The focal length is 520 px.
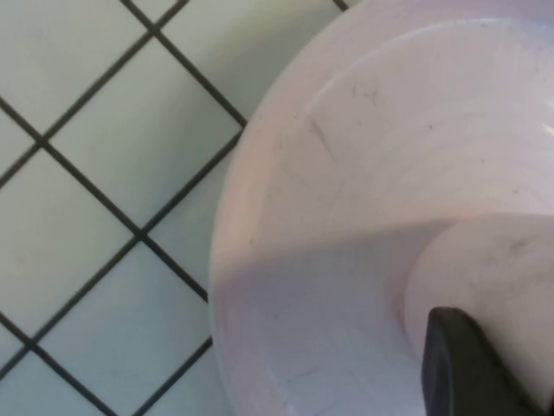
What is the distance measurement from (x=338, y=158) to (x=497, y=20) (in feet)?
0.24

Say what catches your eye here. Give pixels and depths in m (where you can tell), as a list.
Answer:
- cup (498, 269)
- plate (347, 173): 0.182 m

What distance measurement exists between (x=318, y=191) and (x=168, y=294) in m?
0.06

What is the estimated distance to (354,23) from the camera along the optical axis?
177 mm

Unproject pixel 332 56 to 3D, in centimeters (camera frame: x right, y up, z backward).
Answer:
(1.8, 5.2, -17.7)

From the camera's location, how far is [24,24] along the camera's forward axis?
0.17 meters

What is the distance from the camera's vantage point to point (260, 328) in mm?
182

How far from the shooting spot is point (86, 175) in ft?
0.58

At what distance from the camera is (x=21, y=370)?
0.18 meters

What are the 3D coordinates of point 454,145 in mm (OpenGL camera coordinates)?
(62, 24, -187)

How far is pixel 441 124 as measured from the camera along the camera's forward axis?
18.6cm

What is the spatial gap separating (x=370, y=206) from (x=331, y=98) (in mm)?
40

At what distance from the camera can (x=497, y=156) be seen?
18.9 centimetres

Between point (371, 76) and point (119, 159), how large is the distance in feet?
0.29

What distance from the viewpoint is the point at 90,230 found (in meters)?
0.18
